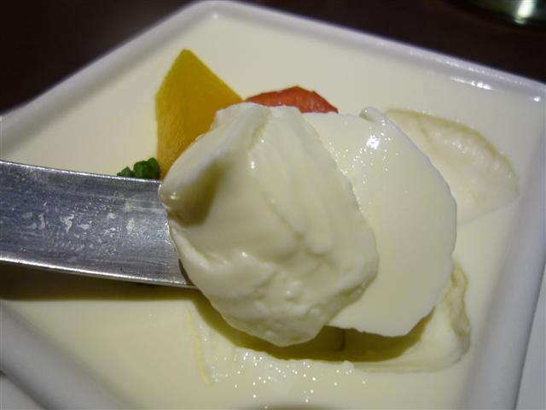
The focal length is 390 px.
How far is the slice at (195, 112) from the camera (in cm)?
12.2
